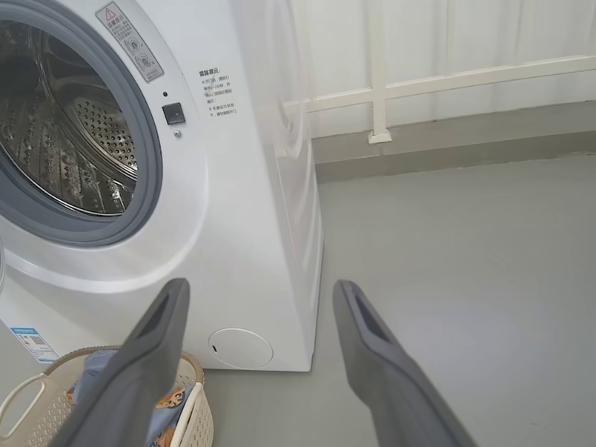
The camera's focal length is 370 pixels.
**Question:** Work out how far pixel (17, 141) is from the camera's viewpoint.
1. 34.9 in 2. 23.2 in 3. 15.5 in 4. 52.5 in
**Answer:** 2.

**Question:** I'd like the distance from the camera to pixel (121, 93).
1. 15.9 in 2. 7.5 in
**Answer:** 1.

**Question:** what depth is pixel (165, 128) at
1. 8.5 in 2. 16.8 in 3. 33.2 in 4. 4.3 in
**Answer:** 2.

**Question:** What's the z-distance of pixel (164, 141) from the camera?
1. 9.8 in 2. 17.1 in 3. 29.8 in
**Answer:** 2.

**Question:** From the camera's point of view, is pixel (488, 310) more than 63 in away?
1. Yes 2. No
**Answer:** 2.

